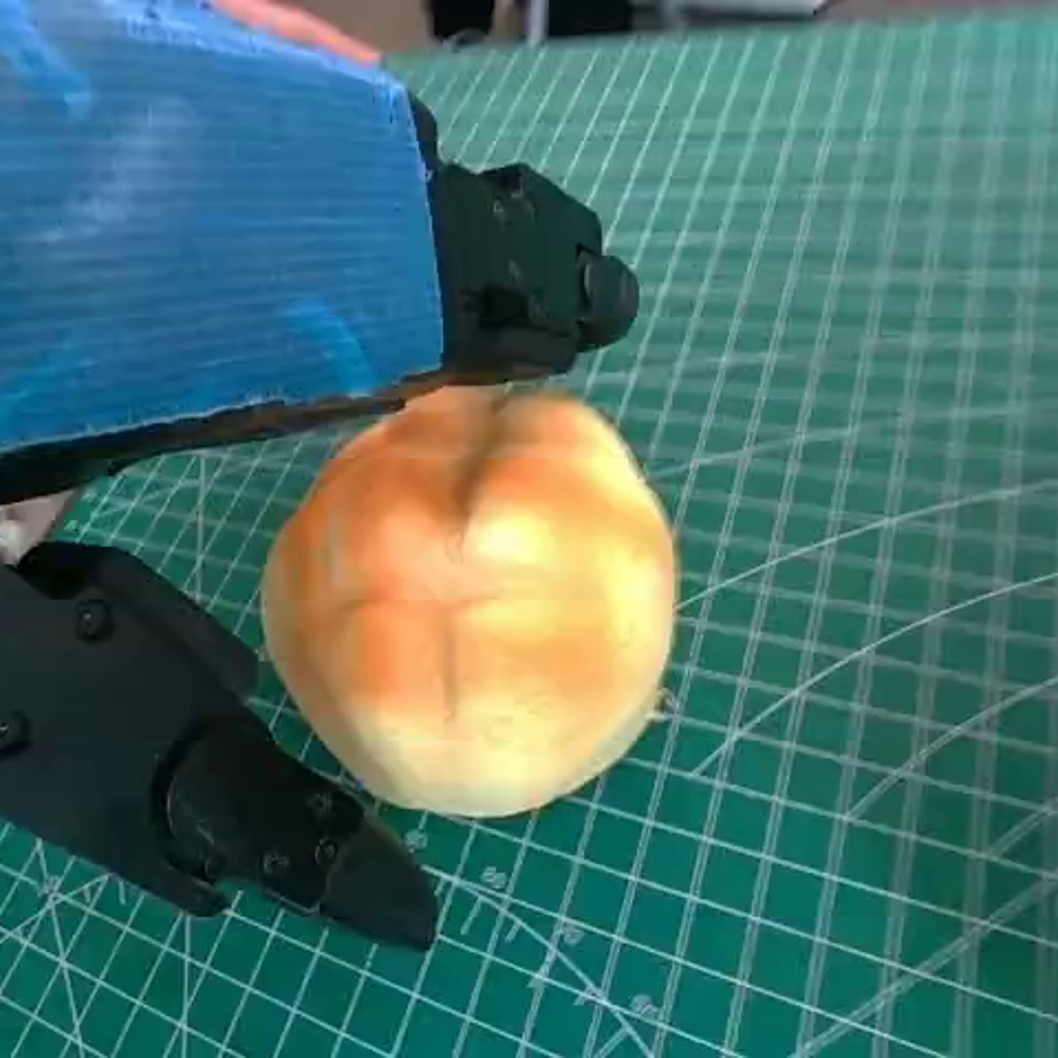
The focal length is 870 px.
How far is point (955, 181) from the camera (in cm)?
21.1
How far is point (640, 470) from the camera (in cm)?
19.1
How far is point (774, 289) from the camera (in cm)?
20.9
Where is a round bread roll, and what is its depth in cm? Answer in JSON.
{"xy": [470, 583], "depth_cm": 13.0}
